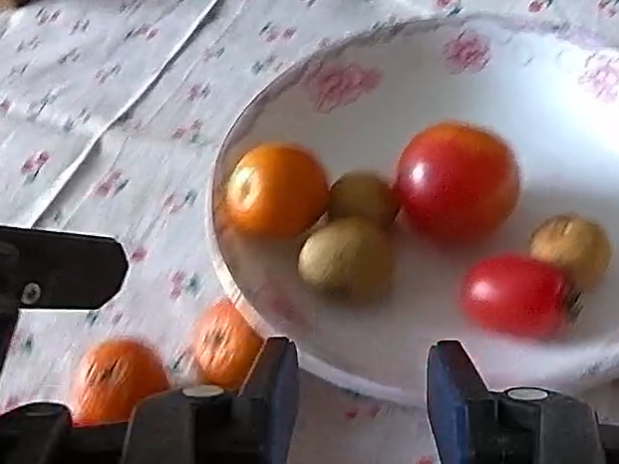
**If you read the image row by row starting at the bottom edge, which of the red apple or the cherry tomato near (516, 294) comes up first?**
the cherry tomato

**If you convert top-origin pixel y to y-up coordinates using y' = height - y, which has the smaller y', the cherry tomato near (516, 294) or the tangerine near (277, 189)?**
the cherry tomato

**Is it untrue that the red apple is not left of the tangerine near (277, 189)?**
no

**After rotating this photo by 360 degrees, is the red apple to the right or left of the tangerine near (277, 189)?**
right

